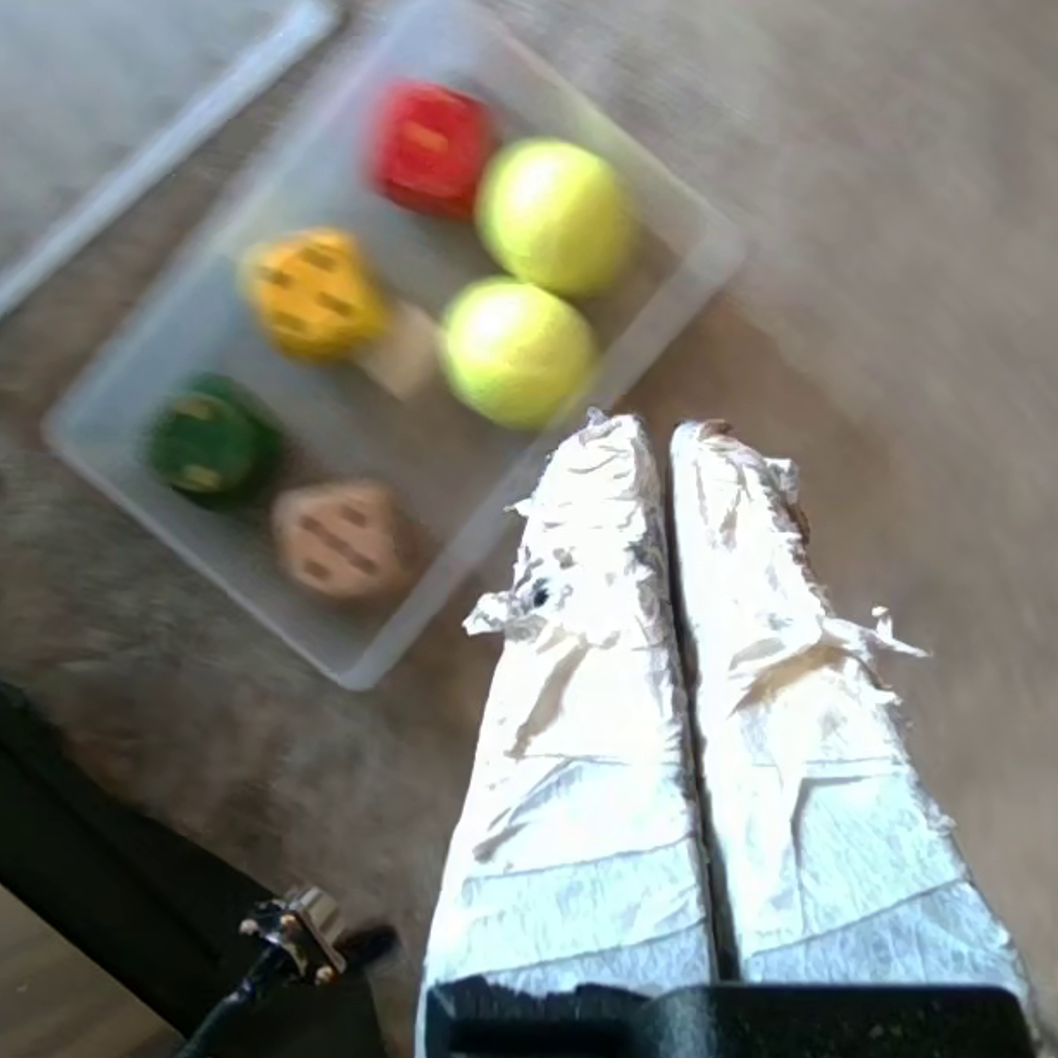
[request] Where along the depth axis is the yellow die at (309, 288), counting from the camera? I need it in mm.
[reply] I'd say 519 mm.
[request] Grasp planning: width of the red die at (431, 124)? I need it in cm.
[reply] About 5.2 cm, judging by the image.
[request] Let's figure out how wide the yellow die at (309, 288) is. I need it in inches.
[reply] About 2.1 in, judging by the image.
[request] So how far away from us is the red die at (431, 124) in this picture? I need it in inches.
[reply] 20.4 in or so.
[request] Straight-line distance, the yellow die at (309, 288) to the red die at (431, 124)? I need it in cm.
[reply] 9.5 cm
